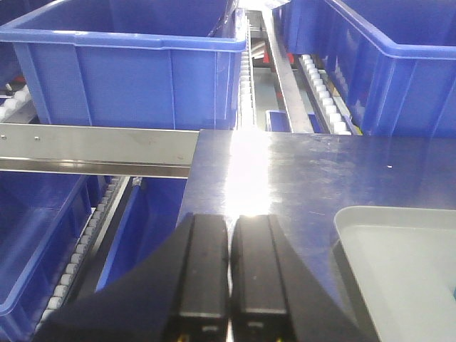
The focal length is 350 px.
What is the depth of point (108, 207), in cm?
122.3
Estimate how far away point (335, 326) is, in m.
0.067
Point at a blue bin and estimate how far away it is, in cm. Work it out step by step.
Position in the image: (119, 63)
Edge pixels: (21, 64), (239, 64)
Span in pixels = 239 - 21 = 218 px
Actual span ~ 31.9 cm
Depth = focal length * actual span / span in pixels = 350 * 31.9 / 218 = 51.2 cm
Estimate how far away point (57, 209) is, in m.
1.188
